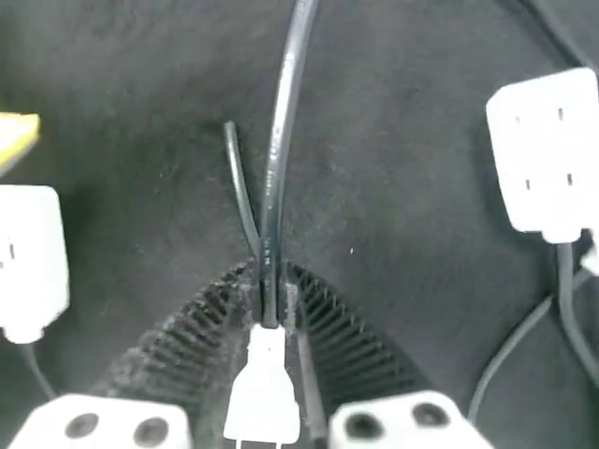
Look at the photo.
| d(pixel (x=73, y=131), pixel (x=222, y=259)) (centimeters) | 7 |
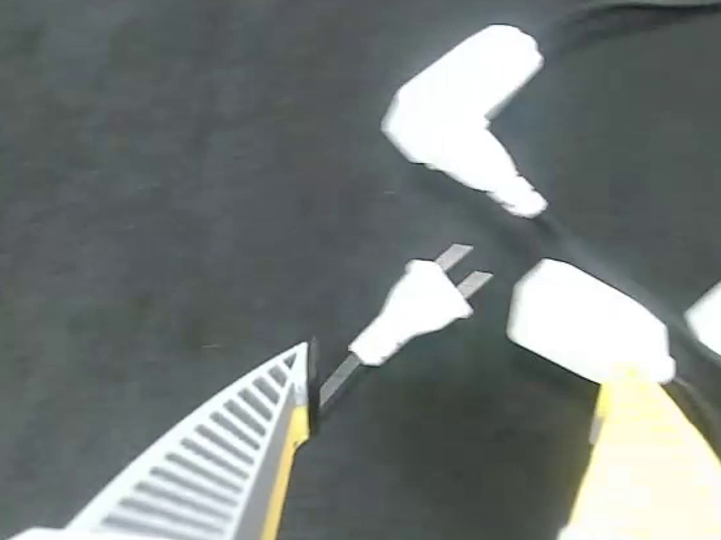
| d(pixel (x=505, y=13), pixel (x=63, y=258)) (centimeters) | 19 |
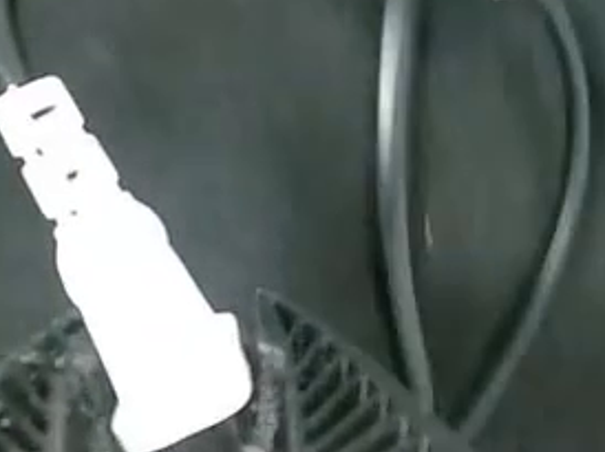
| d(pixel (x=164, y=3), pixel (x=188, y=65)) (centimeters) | 1 |
